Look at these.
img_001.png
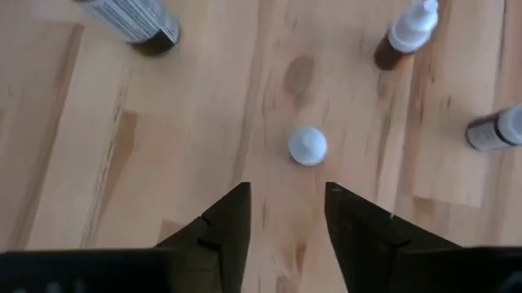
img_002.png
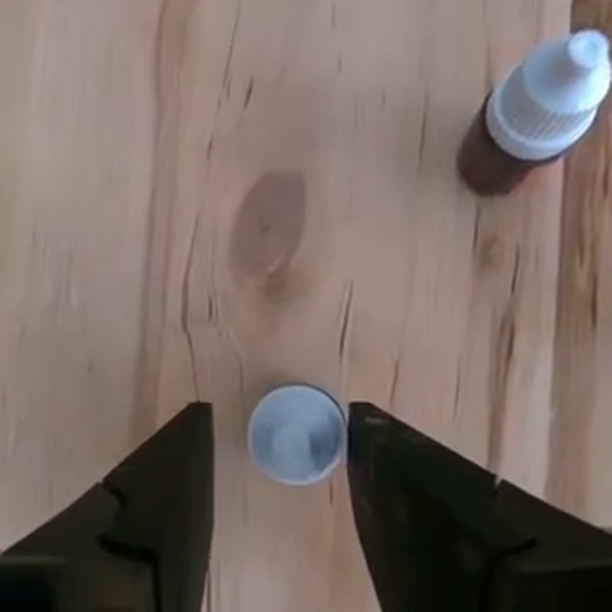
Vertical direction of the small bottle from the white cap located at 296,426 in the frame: up
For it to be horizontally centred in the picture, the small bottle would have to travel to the left.
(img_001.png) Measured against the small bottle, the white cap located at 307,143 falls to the left in the image.
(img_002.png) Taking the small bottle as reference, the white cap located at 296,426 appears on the left side in the photo.
